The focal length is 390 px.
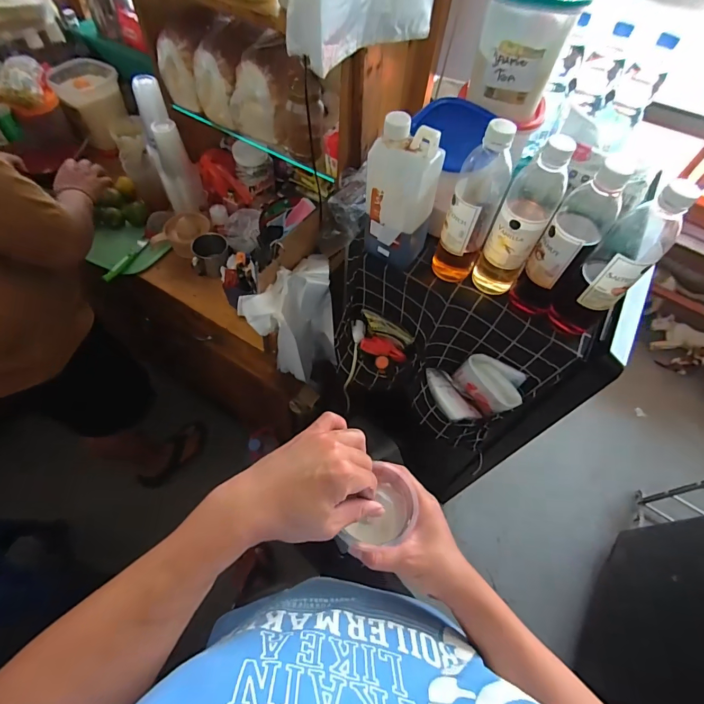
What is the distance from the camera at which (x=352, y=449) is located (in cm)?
36.0

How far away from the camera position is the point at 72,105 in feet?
3.610

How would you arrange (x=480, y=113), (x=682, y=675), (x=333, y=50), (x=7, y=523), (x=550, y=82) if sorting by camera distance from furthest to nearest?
1. (x=7, y=523)
2. (x=682, y=675)
3. (x=550, y=82)
4. (x=480, y=113)
5. (x=333, y=50)

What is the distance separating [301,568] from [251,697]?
1.192 meters

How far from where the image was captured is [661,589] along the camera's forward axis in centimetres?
115.1

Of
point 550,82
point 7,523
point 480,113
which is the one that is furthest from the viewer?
point 7,523

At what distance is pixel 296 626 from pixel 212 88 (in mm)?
929

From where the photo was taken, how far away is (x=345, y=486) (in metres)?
0.319

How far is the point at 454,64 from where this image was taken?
2.557 feet

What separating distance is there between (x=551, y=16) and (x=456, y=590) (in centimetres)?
68.2

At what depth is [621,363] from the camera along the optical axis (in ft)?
1.847

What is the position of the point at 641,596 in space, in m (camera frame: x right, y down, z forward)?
(0.890, 0.752, 1.201)

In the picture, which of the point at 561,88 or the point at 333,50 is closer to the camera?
the point at 333,50

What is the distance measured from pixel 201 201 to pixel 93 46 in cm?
62.5

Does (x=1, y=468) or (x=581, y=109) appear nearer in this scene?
(x=581, y=109)

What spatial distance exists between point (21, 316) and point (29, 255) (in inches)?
4.81

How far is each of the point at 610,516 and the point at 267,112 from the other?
1.845 m

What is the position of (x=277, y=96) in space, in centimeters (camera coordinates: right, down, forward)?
(-14.5, -49.6, 76.0)

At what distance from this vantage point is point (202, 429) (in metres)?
1.602

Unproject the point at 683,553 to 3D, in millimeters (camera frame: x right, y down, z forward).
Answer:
(953, 580, 1124)

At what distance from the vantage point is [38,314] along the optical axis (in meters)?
0.733

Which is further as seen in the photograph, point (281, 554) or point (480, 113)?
point (281, 554)

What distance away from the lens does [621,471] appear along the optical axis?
5.434 feet
